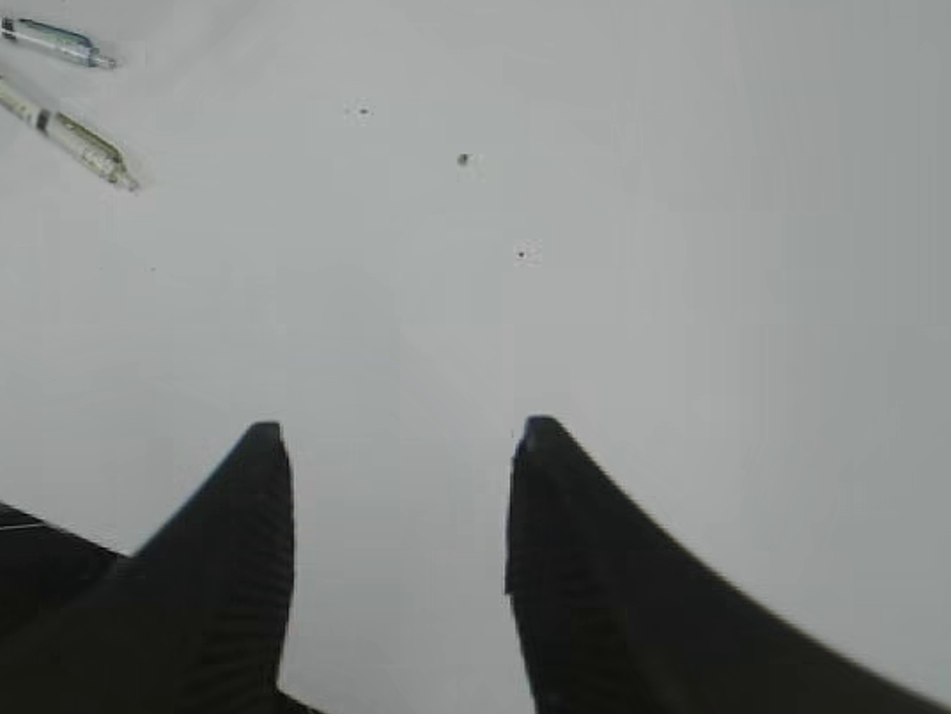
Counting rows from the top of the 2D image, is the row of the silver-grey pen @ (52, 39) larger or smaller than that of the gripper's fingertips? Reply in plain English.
The row number is smaller for the silver-grey pen @ (52, 39).
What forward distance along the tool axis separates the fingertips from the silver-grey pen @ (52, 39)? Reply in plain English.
About 37.1 cm, forward only.
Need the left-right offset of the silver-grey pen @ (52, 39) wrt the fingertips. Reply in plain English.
17.3 cm left, approximately.
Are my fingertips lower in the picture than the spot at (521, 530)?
No.
